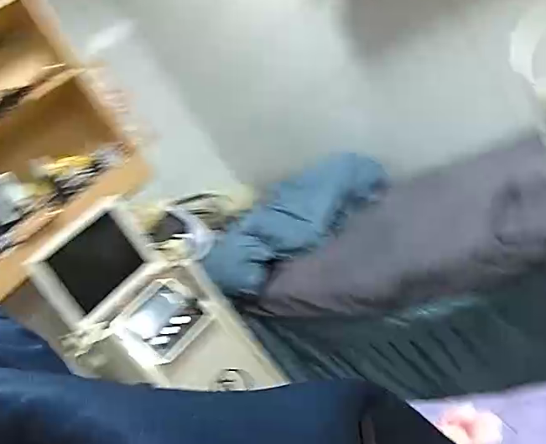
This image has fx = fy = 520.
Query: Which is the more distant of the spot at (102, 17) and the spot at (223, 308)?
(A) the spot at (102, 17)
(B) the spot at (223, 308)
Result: A
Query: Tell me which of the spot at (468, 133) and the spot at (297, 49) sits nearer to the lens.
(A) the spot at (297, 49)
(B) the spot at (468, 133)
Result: B
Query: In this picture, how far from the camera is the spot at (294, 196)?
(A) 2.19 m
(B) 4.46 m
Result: A
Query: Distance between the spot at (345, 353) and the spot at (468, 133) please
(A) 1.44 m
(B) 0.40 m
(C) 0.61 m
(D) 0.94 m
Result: D
